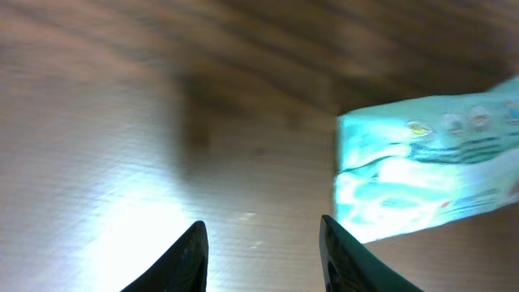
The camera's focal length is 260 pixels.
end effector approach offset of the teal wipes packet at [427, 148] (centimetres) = 4.5
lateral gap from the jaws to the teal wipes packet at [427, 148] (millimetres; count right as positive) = 84
